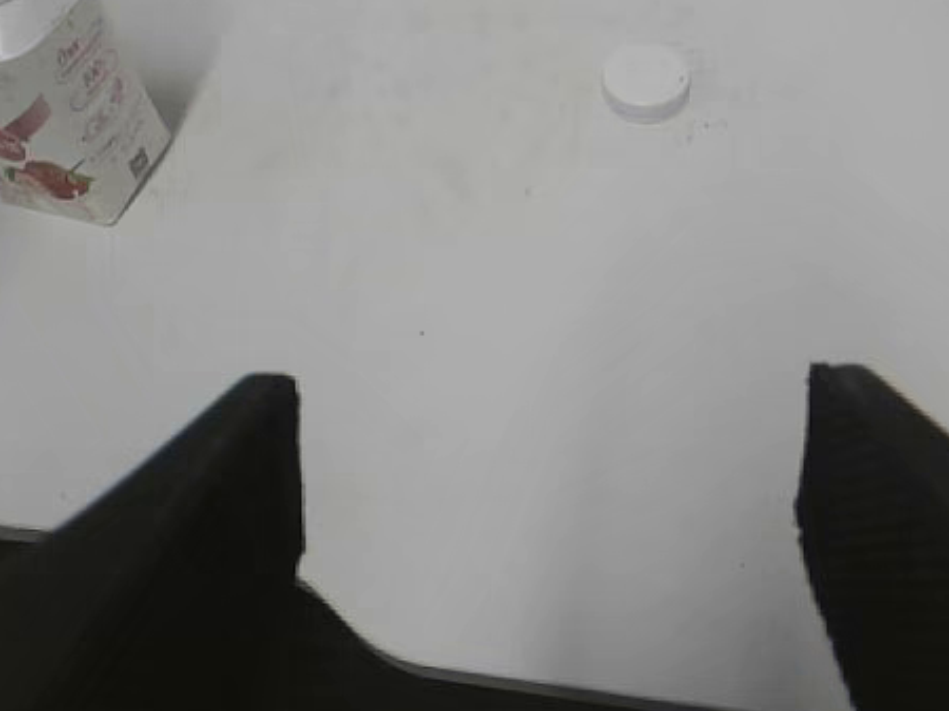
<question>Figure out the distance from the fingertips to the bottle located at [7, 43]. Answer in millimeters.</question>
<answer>318mm</answer>
